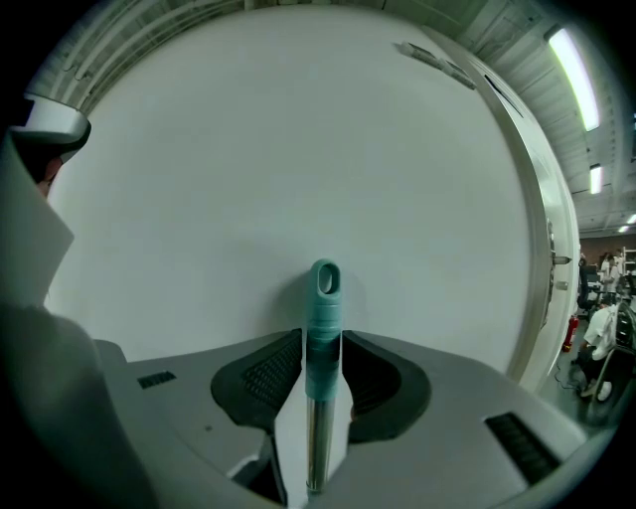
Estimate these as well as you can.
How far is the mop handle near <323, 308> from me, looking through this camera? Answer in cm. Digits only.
9.8
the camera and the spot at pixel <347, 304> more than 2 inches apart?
yes
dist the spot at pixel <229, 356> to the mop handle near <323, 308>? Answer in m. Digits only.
0.063
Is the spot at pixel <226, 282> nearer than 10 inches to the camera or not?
yes
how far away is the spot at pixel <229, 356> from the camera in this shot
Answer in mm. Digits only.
58
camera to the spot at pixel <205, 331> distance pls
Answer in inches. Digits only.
4.2
